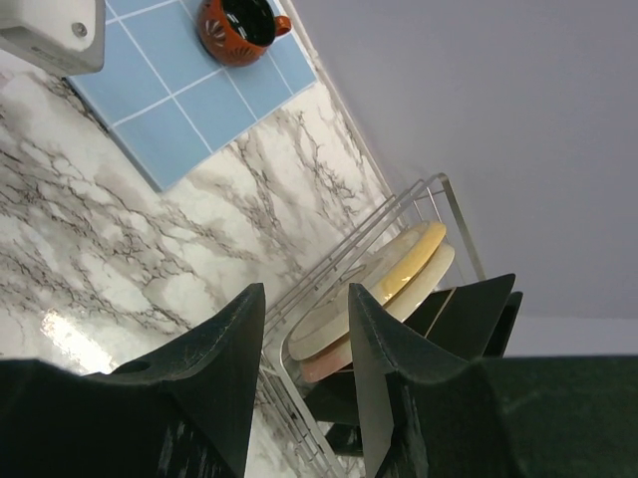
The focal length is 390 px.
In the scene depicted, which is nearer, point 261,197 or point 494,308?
point 494,308

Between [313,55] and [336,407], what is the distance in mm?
480

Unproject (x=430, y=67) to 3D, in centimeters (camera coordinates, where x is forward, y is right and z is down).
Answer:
(51.3, 14.3, -23.0)

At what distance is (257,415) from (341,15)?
1.708ft

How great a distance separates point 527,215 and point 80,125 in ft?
1.872

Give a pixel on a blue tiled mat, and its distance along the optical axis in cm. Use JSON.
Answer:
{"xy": [189, 110], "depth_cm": 41.8}

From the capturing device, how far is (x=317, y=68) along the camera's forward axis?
0.579 metres

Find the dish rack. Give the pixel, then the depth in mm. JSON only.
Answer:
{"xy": [329, 261], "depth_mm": 540}

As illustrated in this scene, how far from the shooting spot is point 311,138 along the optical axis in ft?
1.804

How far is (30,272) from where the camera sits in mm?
304

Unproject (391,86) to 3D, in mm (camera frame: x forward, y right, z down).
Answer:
(559, 100, -222)

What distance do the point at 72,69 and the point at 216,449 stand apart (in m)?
0.180

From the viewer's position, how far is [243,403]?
0.353ft

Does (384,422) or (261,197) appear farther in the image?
(261,197)

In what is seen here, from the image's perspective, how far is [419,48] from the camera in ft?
1.654

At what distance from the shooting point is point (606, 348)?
0.576 m

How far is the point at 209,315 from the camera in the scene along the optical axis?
1.338ft

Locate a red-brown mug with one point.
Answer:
(234,25)

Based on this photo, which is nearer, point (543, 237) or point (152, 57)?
point (152, 57)

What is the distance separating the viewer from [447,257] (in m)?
0.365
